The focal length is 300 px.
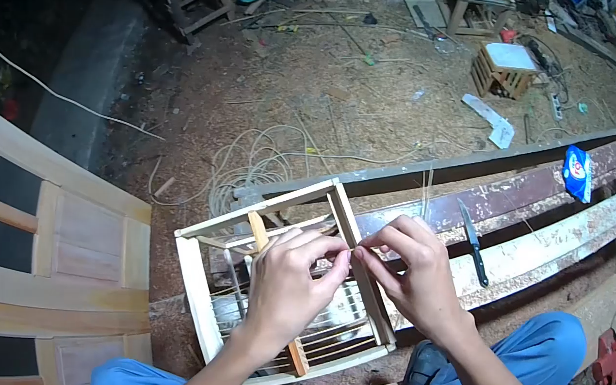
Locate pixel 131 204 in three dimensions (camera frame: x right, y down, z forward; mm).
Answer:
(-814, 70, 1208)

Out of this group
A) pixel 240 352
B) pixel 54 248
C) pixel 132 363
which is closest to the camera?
pixel 240 352

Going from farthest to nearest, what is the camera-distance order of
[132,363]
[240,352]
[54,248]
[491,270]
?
[54,248], [491,270], [132,363], [240,352]

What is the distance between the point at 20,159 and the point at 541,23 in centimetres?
305.1

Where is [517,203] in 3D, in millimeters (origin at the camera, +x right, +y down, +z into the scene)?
(558, 43, 652)

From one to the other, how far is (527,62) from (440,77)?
520mm

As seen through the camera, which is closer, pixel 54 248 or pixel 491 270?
pixel 491 270

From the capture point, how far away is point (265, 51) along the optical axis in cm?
164.0

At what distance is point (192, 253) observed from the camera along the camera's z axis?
14.07 inches

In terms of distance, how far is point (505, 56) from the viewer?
3.759 feet

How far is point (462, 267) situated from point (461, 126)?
3.116 ft

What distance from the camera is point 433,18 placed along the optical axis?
5.168 ft

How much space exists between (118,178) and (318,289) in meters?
1.64

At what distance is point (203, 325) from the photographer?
0.32 meters

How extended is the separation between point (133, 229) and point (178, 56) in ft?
3.97

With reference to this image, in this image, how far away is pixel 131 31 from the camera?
193.0 cm

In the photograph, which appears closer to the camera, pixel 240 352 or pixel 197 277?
pixel 240 352

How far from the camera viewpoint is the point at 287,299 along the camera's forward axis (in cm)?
25.9

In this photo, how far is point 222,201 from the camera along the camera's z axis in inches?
52.30

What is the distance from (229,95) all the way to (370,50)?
0.84 metres

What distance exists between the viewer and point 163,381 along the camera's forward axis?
33.3cm

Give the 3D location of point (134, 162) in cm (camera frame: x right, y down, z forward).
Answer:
(-97.7, -15.3, 146.9)

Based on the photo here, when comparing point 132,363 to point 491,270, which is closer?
point 132,363
